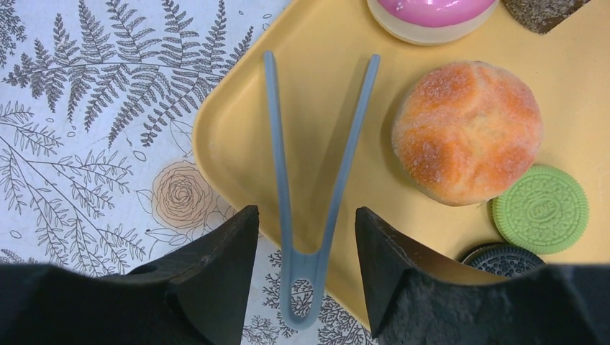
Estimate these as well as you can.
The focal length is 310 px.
Q: Can the hand, opened 30 mm, get around the orange sugared bun at (467,129)? Return a boolean.
A: False
Q: What distance is the yellow rectangular plastic tray at (324,36) from the camera at (mm)? Answer in a sentence.
A: The yellow rectangular plastic tray at (324,36) sits 173 mm from the camera.
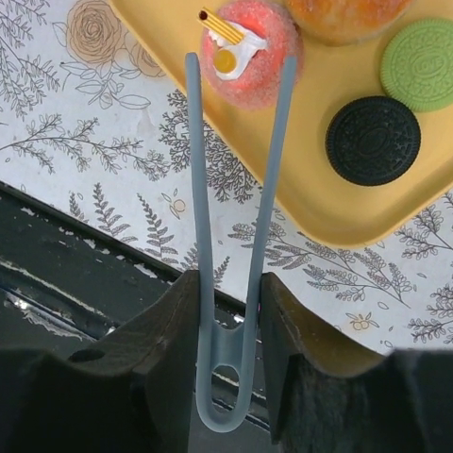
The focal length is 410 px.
Q: Can the hand, opened 90 mm, get around the black cookie at (374,127)? Return a boolean.
A: True
Q: What distance is the black cookie at (374,127) from the camera at (mm)? Answer in a sentence.
A: The black cookie at (374,127) sits 204 mm from the camera.
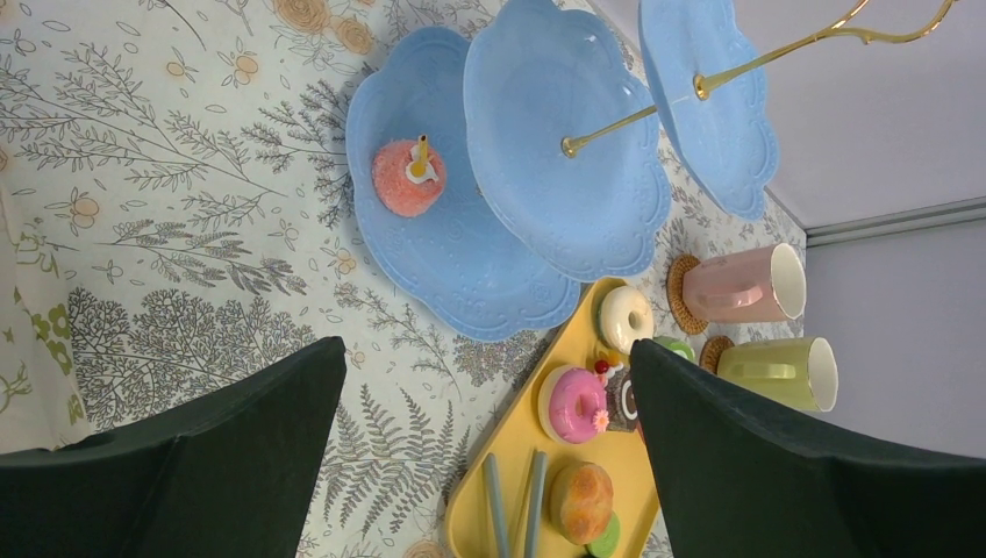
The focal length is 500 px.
Q: What distance is the yellow tray at (617,450) from the camera at (mm)? Answer in a sentence.
A: The yellow tray at (617,450) sits 497 mm from the camera.
